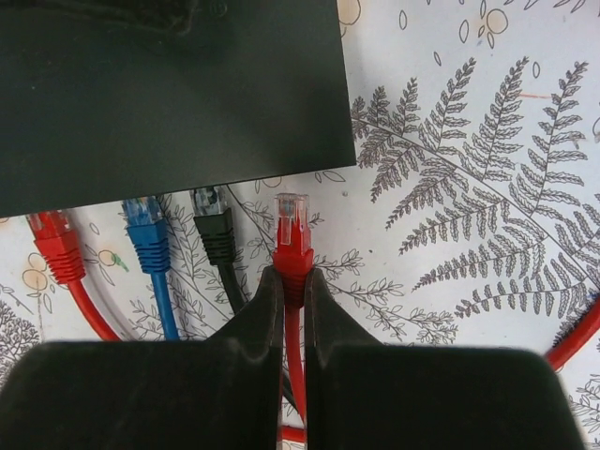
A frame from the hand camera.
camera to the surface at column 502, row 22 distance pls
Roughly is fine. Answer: About 13cm
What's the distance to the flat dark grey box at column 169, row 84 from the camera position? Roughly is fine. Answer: About 12cm
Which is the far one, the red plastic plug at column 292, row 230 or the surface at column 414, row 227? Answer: The surface at column 414, row 227
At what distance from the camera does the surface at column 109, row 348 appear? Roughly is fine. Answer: About 3cm
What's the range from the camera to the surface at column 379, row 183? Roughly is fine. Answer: About 15cm
